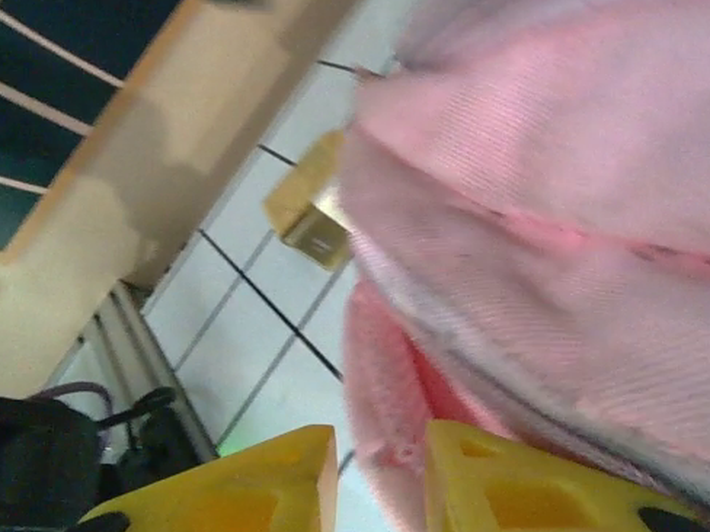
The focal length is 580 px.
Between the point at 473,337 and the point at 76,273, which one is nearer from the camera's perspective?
the point at 473,337

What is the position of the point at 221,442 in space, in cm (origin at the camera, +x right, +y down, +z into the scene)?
(-9.2, 12.2, 40.3)

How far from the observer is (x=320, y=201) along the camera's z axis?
367 mm

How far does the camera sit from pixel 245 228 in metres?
0.51

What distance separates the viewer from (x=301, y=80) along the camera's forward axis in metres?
0.56

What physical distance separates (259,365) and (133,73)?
0.33 m

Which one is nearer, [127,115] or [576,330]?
[576,330]

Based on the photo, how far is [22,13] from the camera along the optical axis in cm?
48.8

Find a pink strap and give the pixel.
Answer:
[403, 384]

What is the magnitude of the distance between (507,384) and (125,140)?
57.0 centimetres

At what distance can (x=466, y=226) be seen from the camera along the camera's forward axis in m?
0.10

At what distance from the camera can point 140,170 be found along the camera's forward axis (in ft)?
1.95

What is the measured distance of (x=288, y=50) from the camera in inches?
24.45

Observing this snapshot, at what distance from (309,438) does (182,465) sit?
0.36 metres

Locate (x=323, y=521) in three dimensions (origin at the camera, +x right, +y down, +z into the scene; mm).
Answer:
(-4, 34, 79)

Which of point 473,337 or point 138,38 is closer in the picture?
point 473,337

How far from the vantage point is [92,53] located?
0.53 meters

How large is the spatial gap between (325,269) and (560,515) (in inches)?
13.35
